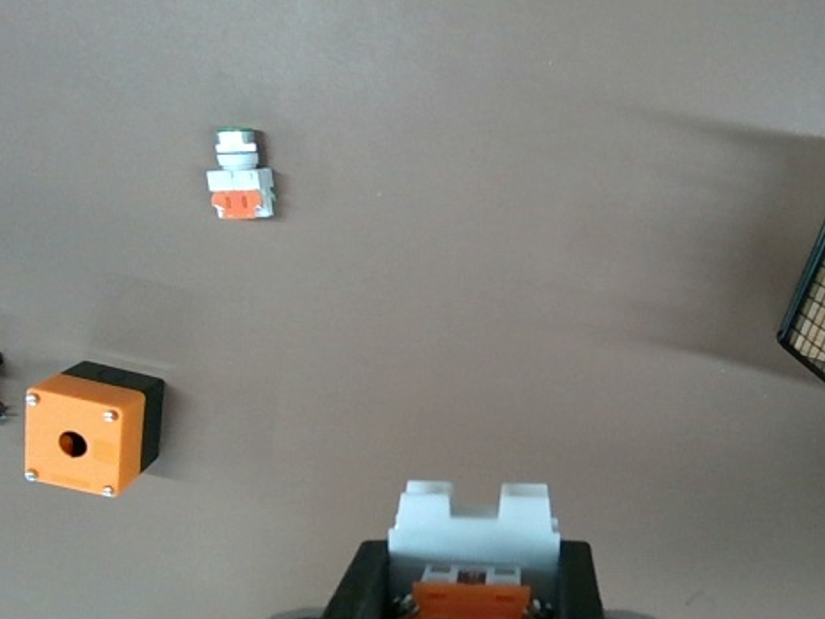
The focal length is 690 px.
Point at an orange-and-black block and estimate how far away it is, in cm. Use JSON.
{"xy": [93, 417], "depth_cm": 50.6}
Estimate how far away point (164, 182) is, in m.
0.51
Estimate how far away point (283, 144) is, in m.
0.50
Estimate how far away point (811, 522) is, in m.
0.59
